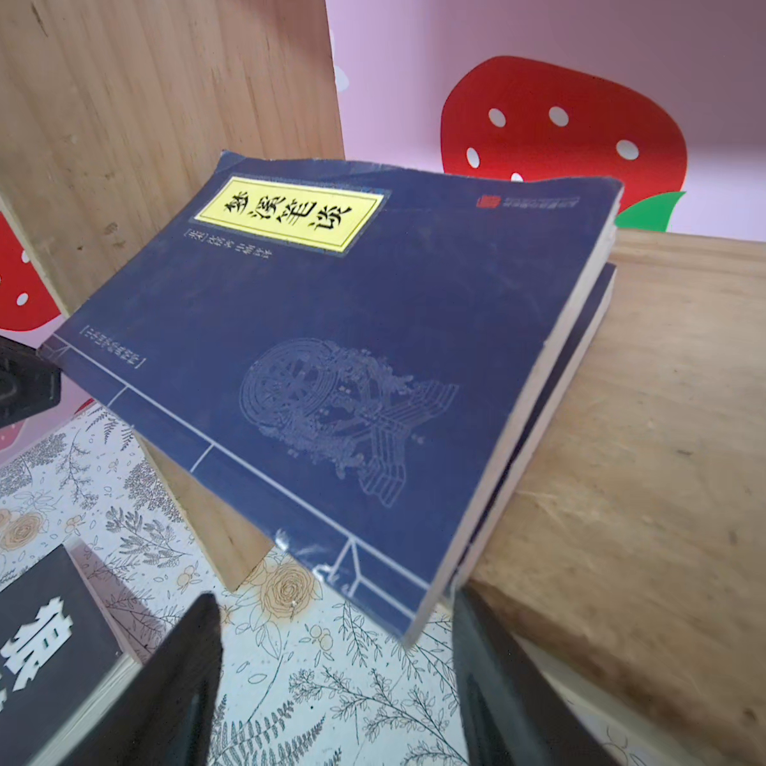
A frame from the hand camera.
Quick one: lateral offset from the jaws to the top navy book at pixel (325, 339)?
=> 0.2 centimetres to the left
how far r the fingers from the yellow label at pixel (316, 216)
=> 13.3 centimetres
What vertical correction in the tool frame aligns the tool tip with the top navy book at pixel (325, 339)?
=> 3.7 centimetres up
Teleop check — nudging the hand 10 centimetres forward, would it still be short of the top navy book at pixel (325, 339)? Answer yes or no.
=> no
